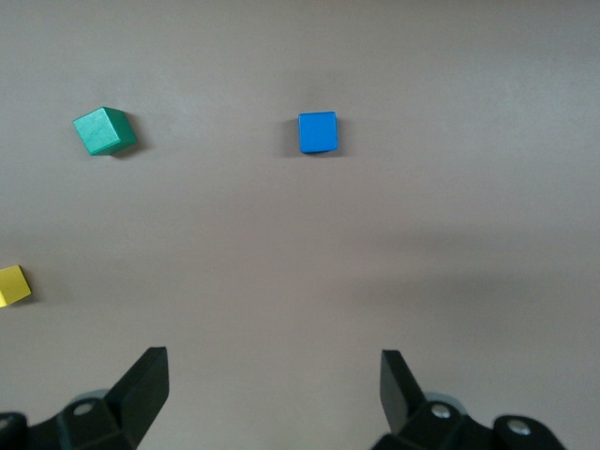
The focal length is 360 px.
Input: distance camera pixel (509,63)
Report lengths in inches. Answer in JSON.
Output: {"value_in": 19.8}
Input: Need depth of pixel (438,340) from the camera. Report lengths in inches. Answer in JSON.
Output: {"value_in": 23.1}
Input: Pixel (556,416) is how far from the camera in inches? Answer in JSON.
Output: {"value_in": 24.2}
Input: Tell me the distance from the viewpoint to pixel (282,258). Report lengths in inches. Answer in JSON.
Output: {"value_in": 22.1}
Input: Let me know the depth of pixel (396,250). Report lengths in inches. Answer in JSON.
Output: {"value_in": 22.0}
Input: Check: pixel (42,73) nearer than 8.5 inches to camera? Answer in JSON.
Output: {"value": false}
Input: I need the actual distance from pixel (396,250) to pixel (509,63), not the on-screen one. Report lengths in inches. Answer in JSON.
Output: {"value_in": 12.1}
